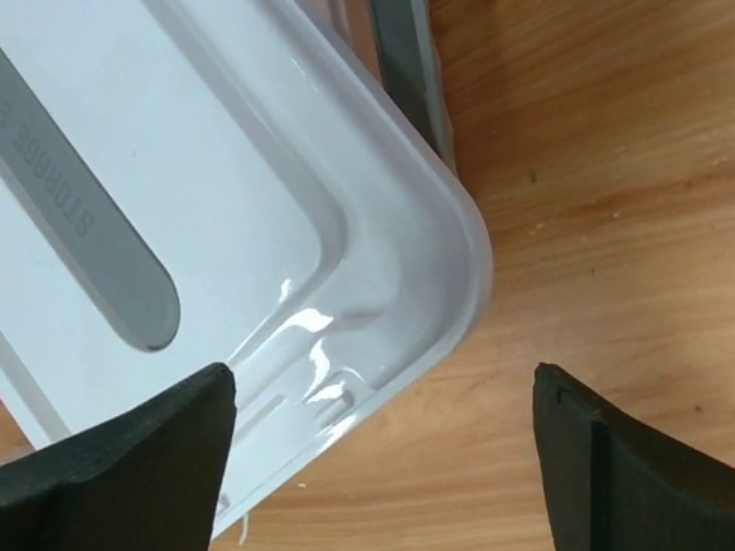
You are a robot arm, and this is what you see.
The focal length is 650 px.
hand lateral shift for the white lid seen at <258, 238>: Left 4 cm
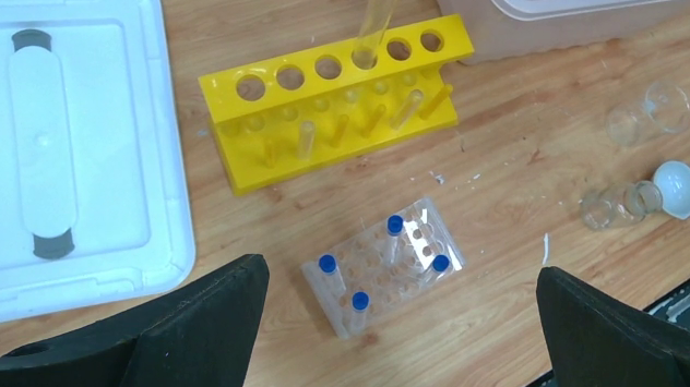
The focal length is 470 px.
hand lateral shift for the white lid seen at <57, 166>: Left 30 cm
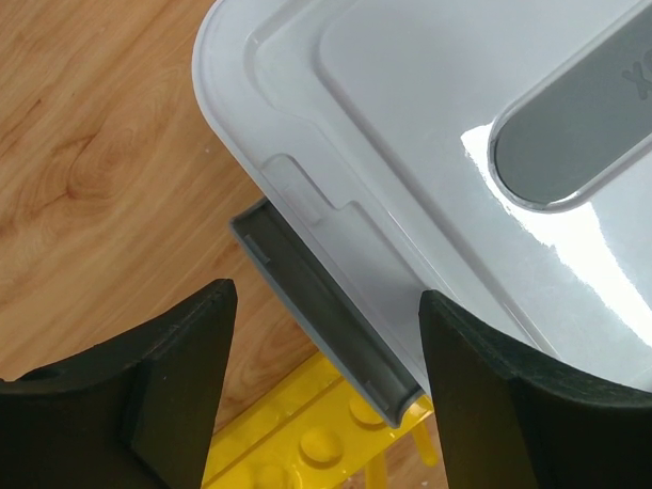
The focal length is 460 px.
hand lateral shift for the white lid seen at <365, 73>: Right 1 cm
